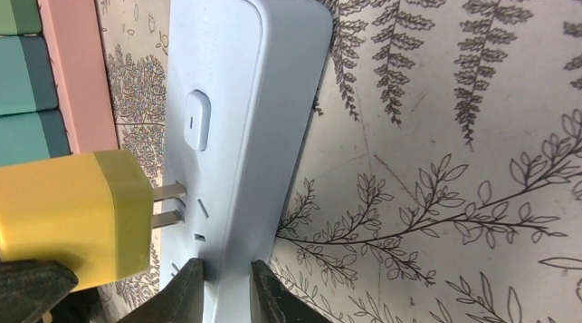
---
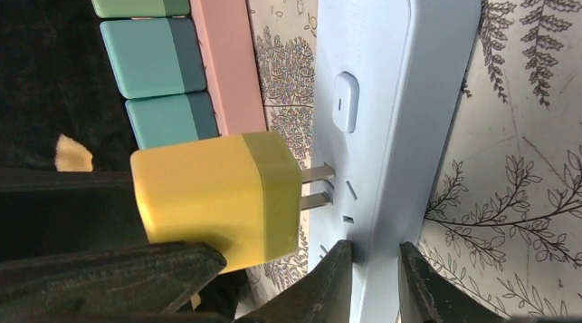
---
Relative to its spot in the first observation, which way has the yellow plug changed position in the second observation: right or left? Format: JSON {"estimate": "right"}
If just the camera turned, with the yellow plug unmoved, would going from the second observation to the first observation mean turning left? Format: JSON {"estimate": "no"}
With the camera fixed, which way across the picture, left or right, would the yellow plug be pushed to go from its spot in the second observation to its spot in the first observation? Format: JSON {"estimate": "left"}
